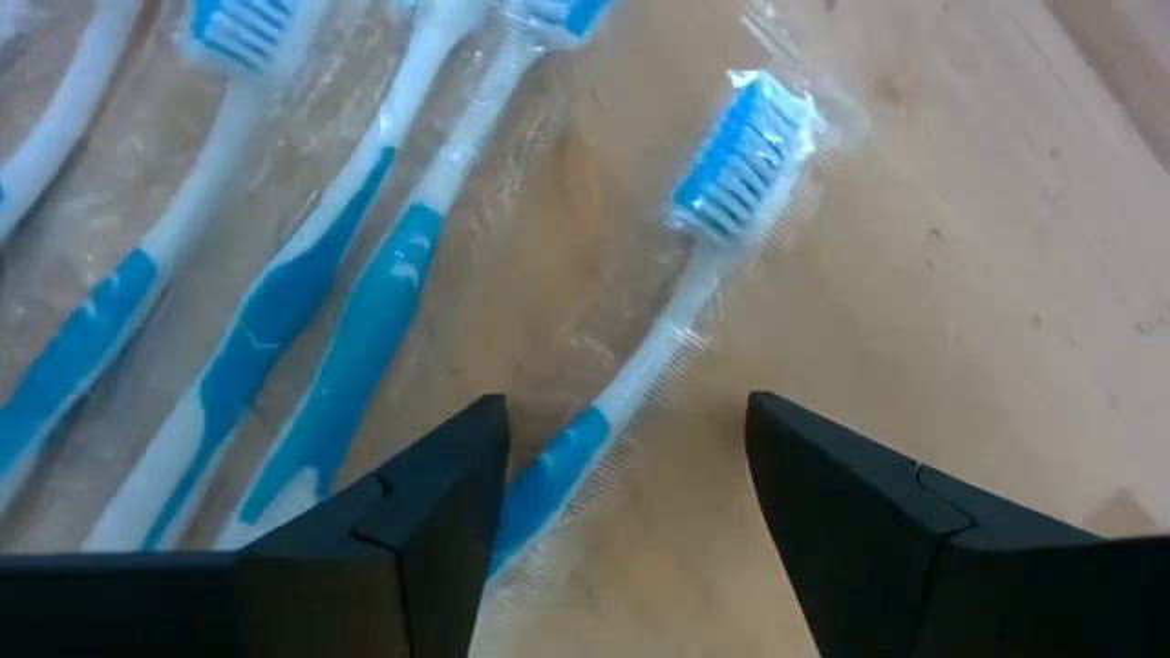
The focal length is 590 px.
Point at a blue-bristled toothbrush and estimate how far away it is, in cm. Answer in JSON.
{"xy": [728, 201], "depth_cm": 9.8}
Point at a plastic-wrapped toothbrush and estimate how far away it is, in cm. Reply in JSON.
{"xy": [30, 167], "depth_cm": 9.6}
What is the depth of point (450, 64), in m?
0.096
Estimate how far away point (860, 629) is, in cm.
7.3
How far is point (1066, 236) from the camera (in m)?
0.108
